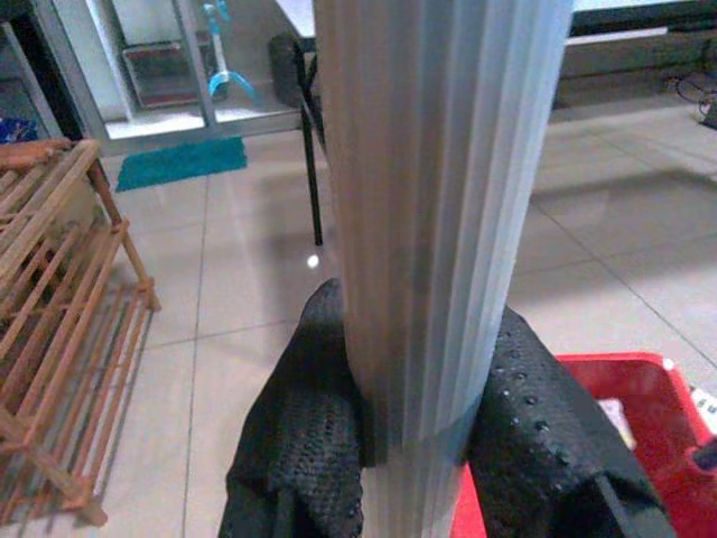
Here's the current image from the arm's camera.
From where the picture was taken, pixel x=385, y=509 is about 8.9 cm away.
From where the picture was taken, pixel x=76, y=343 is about 73.4 cm away.
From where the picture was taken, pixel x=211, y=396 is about 93.9 cm away.
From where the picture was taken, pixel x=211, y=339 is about 105.7 cm away.
